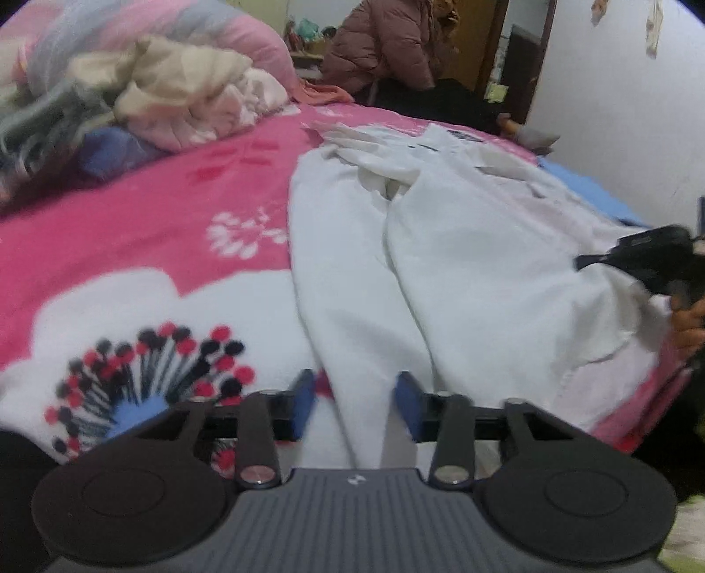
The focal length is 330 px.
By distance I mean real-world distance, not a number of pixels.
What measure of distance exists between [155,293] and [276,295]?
0.261ft

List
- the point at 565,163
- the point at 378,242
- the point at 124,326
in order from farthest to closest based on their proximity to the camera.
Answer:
the point at 565,163 → the point at 378,242 → the point at 124,326

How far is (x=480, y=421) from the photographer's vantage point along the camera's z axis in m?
0.09

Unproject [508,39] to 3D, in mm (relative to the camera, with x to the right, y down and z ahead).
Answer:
(1388, -2371, 2003)

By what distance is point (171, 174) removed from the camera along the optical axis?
1.125 ft

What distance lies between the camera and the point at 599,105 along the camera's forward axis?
3.834 feet

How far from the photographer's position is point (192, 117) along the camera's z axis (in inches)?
17.01

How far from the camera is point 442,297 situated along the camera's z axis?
0.662 ft

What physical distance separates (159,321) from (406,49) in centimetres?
106.6

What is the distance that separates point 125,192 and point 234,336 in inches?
10.60

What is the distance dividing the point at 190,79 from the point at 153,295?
1.305 ft

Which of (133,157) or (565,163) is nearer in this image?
(133,157)

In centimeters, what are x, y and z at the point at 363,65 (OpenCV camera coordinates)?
(3.0, -76.9, 86.8)

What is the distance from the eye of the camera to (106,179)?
0.30 metres

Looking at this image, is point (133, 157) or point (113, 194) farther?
point (133, 157)

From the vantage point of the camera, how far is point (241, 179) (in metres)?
0.34

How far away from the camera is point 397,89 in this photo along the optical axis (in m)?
0.93

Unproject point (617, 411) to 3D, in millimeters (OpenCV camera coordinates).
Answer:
(196, 81, 177)

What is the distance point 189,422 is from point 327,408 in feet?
0.27

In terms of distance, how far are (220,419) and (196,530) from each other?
4.5 cm

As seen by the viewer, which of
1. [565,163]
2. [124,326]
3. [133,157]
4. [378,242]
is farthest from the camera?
[565,163]

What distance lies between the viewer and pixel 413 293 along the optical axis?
19.9cm

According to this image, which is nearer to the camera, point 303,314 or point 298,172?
point 303,314
